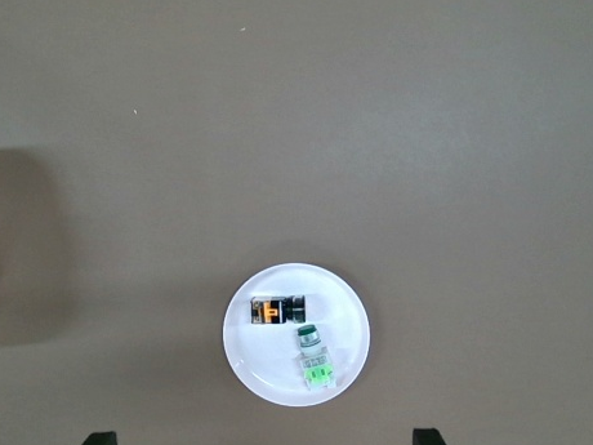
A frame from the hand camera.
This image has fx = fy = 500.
[request] what is distance of the orange switch @ [279, 311] to the camera
In inches, please. Format: JSON
[reply] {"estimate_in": 23.6}
[request] How far would I have to move to get from the orange switch @ [279, 311] to the surface at [255, 195] in a straight line? In inches, please. Format: JSON
[reply] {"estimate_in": 5.8}
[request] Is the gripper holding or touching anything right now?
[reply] No, nothing visible
[request] Depth estimate for the surface at [333, 212], please. In inches, please. Format: JSON
[reply] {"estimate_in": 24.6}
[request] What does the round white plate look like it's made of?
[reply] Smooth, glossy plastic or ceramic
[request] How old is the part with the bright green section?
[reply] The photo doesn't show its age, so I can't tell.
